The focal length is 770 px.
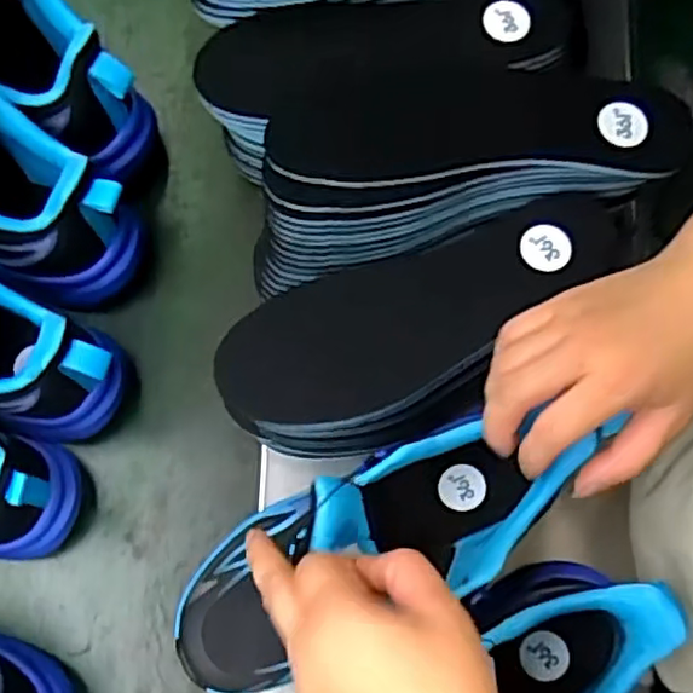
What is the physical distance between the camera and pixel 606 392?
33.8 centimetres

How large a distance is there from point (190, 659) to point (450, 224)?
0.927 feet

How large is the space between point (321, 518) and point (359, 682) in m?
0.101

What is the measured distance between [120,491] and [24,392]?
0.101 m

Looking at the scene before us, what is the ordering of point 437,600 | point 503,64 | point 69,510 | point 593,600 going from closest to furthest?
point 437,600 < point 593,600 < point 69,510 < point 503,64

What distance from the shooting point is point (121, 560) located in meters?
0.465

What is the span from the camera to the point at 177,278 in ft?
1.771

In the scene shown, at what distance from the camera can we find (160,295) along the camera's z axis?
0.534 metres

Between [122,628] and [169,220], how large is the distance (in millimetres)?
280

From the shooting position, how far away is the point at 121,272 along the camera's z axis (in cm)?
49.7

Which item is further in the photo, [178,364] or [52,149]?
[178,364]

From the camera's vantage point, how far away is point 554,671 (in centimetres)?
41.9

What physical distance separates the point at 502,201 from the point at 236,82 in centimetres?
17.2

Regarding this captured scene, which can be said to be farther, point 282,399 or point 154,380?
point 154,380

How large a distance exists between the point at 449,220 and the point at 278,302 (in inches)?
4.23

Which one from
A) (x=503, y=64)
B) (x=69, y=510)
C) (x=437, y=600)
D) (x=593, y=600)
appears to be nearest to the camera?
(x=437, y=600)

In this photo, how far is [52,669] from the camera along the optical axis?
419 millimetres

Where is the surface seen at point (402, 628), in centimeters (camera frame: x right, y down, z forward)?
(1.9, 9.8, 26.0)

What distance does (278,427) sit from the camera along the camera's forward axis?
452 millimetres

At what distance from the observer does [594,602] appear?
0.376 metres

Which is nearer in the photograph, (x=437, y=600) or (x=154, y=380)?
(x=437, y=600)

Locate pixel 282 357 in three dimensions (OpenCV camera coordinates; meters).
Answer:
(-0.039, 0.008, 0.445)

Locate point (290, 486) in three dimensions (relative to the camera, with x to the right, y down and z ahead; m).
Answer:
(-0.036, 0.088, 0.469)
